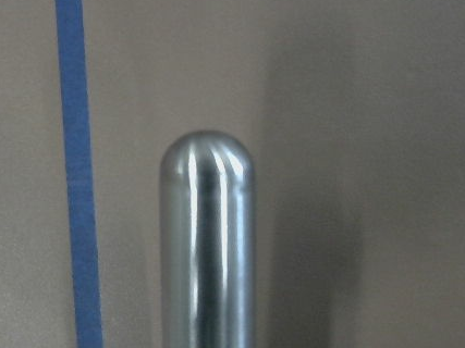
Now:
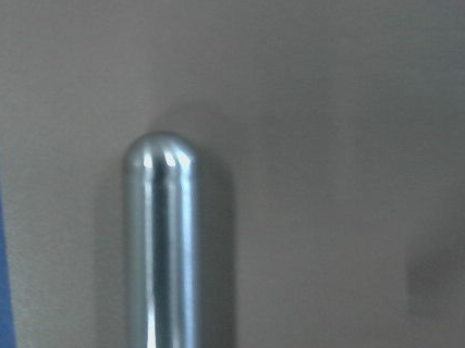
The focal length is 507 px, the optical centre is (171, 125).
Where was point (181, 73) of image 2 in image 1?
[260, 98]
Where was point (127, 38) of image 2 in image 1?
[212, 68]
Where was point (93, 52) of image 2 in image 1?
[181, 80]
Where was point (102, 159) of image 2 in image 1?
hidden
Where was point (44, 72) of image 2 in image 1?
[137, 98]
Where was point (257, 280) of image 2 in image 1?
[331, 290]
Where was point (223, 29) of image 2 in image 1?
[299, 60]
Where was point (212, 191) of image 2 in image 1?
[289, 207]
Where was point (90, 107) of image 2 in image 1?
[178, 129]
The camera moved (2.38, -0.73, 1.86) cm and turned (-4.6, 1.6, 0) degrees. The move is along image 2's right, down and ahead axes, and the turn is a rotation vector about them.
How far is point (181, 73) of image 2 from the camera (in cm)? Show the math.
Match in image 1: (260, 98)
Lens distortion: small
Corrected for the turn = (260, 98) rotated by (4.6, -1.6, 0) degrees = (246, 57)
Disparity in x = 246 - 181 = 65 px
Pixels from centre = 246 - 171 = 75 px
Depth = (focal length · move right - pixels from centre · move ahead) / disparity = (507 · 2.38 - 75 · 1.86) / 65 = (1206.66 - 139.5) / 65 = 1067.16 / 65 = 16.4 cm
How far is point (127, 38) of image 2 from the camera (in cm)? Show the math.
Match in image 1: (212, 68)
Lens distortion: small
Corrected for the turn = (212, 68) rotated by (4.6, -1.6, 0) degrees = (198, 26)
Disparity in x = 198 - 127 = 71 px
Pixels from centre = 198 - 171 = 27 px
Depth = (focal length · move right - pixels from centre · move ahead) / disparity = (507 · 2.38 - 27 · 1.86) / 71 = (1206.66 - 50.22) / 71 = 1156.44 / 71 = 16.3 cm
